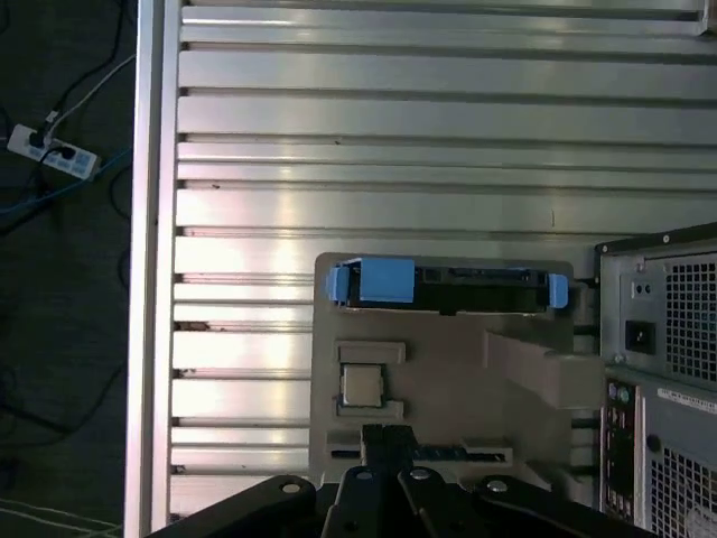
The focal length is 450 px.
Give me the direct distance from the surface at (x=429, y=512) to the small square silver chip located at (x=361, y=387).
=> Straight line: 0.259 m.
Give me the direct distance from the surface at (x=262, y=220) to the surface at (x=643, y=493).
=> Straight line: 0.353 m.
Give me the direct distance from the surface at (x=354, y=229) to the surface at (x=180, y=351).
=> Straight line: 0.179 m.
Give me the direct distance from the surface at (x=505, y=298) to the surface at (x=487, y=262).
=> Straight line: 0.158 m.
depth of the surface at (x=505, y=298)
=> Its depth is about 0.221 m.
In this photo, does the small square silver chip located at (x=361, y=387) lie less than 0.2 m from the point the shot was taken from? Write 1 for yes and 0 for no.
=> 0
